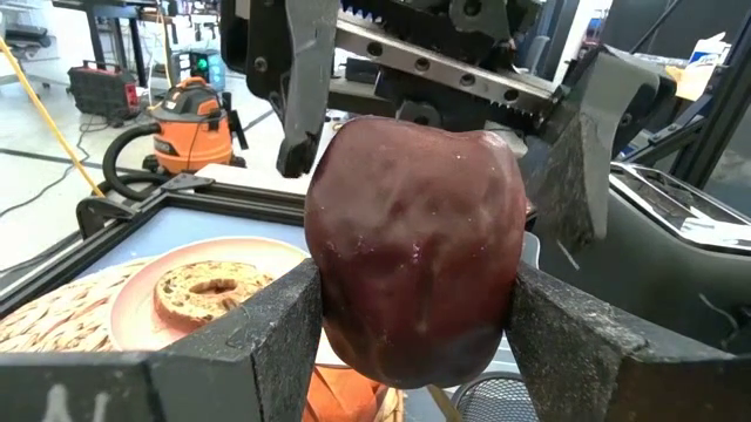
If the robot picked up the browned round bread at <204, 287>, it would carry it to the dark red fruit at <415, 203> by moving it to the right in the frame.
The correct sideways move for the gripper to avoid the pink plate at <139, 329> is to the right.
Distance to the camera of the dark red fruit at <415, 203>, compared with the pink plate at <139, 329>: closer.
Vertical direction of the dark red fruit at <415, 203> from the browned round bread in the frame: up
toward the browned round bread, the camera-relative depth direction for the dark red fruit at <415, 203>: farther
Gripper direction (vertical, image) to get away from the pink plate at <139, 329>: up.
